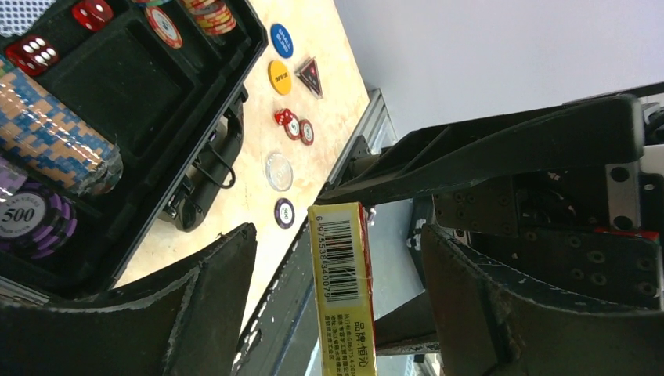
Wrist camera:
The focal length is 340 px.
- Are the jaws nearer the red die at pixel (x=30, y=52) or the blue button?
- the red die
